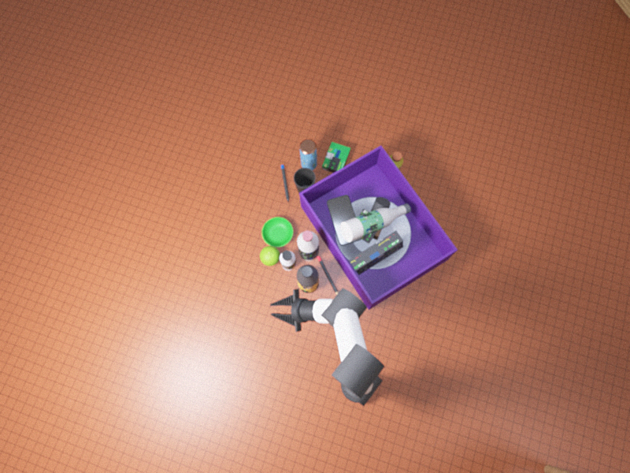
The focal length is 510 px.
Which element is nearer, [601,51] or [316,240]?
[316,240]

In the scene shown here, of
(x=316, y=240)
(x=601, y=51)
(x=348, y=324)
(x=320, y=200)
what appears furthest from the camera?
(x=601, y=51)

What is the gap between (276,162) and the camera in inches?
67.84

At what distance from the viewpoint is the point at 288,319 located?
1311 mm

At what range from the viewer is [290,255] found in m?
1.522

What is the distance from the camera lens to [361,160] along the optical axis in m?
1.596

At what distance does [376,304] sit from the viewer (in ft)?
5.075

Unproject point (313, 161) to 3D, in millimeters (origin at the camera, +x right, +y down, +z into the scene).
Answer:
(-4, -242, 1648)

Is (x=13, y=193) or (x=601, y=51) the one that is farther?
(x=601, y=51)

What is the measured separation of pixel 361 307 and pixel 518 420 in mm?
668

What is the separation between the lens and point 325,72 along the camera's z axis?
1822 millimetres

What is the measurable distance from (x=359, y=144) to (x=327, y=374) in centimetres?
76.1

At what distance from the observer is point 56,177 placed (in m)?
1.723

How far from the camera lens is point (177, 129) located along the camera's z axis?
1.767m

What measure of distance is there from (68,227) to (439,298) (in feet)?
3.982

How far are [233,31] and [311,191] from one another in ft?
2.430

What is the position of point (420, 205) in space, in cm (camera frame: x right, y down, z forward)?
(32.0, -9.5, 155.7)
